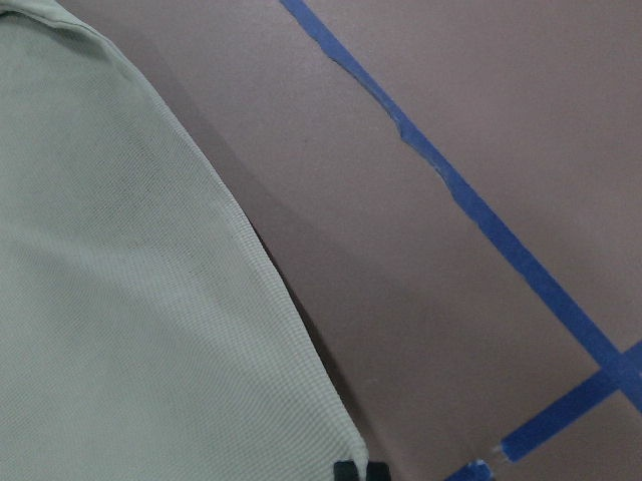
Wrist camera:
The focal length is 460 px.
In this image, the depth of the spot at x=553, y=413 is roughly 20 cm.
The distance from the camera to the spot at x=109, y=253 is 27 cm.
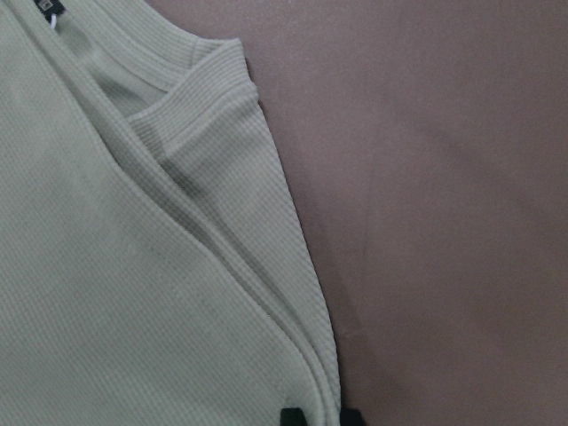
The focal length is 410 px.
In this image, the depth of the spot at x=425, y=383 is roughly 15 cm.
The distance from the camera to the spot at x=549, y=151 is 15 cm.
